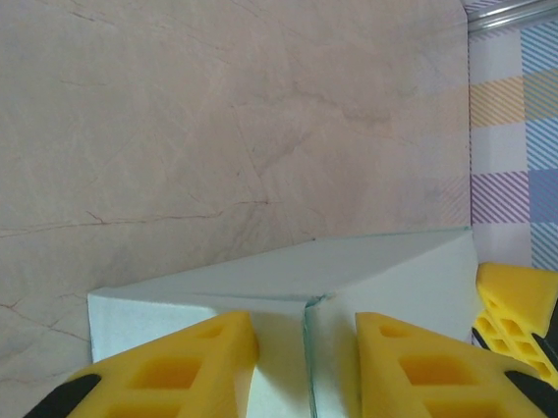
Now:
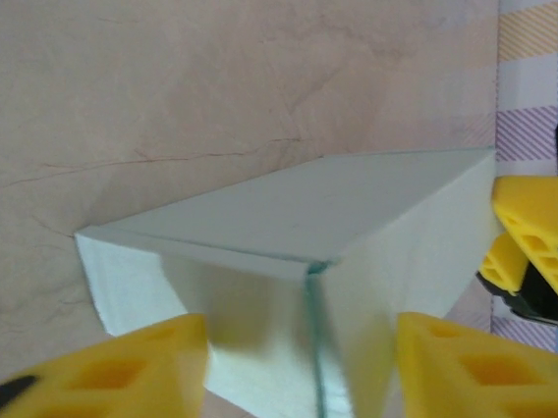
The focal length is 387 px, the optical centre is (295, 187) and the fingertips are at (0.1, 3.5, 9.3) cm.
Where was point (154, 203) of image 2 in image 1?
[105, 268]
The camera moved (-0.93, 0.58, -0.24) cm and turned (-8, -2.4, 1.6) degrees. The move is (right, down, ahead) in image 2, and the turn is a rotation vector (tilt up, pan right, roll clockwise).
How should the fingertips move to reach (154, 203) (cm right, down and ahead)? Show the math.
In image 1: (105, 268)
Lens distortion: small
With the camera's turn undone = (105, 268) rotated by (8, 2.4, -1.6) degrees = (130, 217)
Parallax in x = 130 − 154 = -24 px
Pixels from centre = 130 − 295 = -165 px
Depth = (focal length × move right − pixels from centre × move ahead) ÷ parallax = (387 × (-0.93) − (-165) × (-0.24)) ÷ (-24) = (-359.91 − 39.6) ÷ (-24) = -399.51 ÷ (-24) = 16.6 cm
Right of the camera = (x − centre x) × depth ÷ focal length = (154 − 295) × 16.6 ÷ 387 = -6.0 cm
Down from the camera = (y − centre y) × depth ÷ focal length = (203 − 187) × 16.6 ÷ 387 = 0.7 cm
Offset = (right, down, depth) − fingertips = (-6.0, 0.7, 16.6) − (0.1, 3.5, 9.3) = (-6.1, -2.8, 7.3) cm
Between the fingers? no
